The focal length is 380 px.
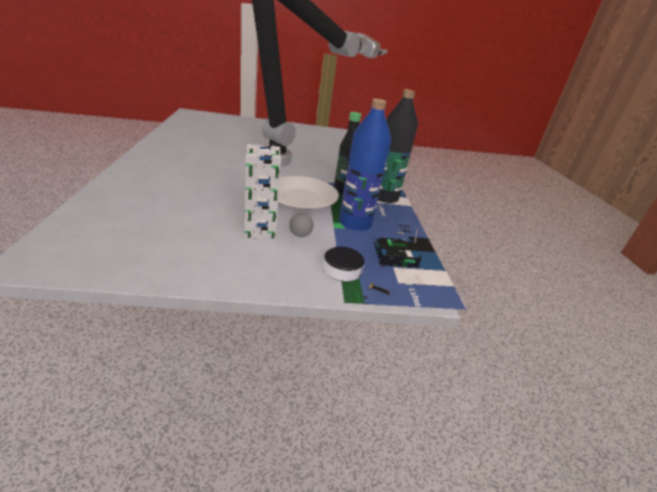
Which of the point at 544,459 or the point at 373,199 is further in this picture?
the point at 544,459

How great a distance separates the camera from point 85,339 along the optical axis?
5.140 feet

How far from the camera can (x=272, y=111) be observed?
1.136 meters

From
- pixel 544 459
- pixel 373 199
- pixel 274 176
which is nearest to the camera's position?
pixel 274 176

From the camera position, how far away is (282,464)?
1.264 metres

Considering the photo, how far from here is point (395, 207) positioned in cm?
108.9

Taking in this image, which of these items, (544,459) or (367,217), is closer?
(367,217)

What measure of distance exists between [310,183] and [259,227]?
323 mm

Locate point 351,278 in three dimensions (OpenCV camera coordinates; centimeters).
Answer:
(4.6, 6.3, 76.6)

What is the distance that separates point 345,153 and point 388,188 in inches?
6.28

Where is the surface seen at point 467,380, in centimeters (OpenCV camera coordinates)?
(60.1, 57.8, 164.4)

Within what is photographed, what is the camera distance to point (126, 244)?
78.0 centimetres

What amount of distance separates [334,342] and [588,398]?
44.52 inches

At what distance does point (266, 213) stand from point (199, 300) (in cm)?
24.3

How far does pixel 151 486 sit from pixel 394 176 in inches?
46.03

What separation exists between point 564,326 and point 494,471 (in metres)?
1.049

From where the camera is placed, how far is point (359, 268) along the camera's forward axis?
0.765m

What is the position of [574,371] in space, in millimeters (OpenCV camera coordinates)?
(1152, 584, 1766)

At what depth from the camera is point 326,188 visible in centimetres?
109.6

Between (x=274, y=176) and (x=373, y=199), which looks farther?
(x=373, y=199)

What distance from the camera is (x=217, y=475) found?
1213mm

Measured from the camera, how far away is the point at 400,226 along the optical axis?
1000 millimetres

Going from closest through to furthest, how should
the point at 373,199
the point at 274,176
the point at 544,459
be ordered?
the point at 274,176, the point at 373,199, the point at 544,459
